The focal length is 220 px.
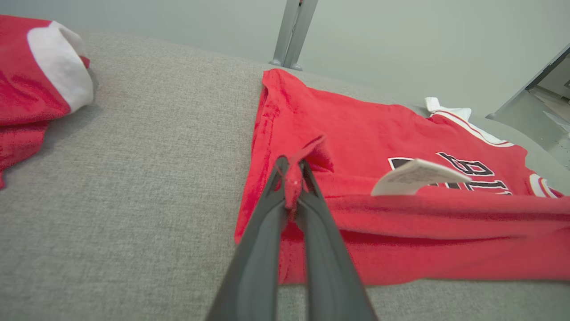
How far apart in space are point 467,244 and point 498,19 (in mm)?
832

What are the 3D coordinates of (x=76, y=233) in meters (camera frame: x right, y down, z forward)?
(-0.113, 0.043, 0.113)

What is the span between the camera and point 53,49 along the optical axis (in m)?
0.127

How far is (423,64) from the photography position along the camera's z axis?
0.704 m

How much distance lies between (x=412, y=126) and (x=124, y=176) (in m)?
0.310

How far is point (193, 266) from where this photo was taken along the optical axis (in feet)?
0.391

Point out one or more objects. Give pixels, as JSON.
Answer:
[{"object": "white label", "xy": [417, 176]}]

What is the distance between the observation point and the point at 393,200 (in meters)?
0.126

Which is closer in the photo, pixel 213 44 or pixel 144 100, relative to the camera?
pixel 144 100

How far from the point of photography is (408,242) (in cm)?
15.3

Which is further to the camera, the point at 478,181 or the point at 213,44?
the point at 213,44

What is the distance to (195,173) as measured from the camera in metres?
0.156

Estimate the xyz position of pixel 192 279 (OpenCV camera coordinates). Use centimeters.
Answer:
(-5.0, 6.8, 11.5)

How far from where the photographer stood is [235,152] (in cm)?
17.8

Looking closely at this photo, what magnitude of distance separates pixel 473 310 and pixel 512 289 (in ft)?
0.187

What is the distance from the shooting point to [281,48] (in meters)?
0.614

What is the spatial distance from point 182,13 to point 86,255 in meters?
0.583

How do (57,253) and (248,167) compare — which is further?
(248,167)
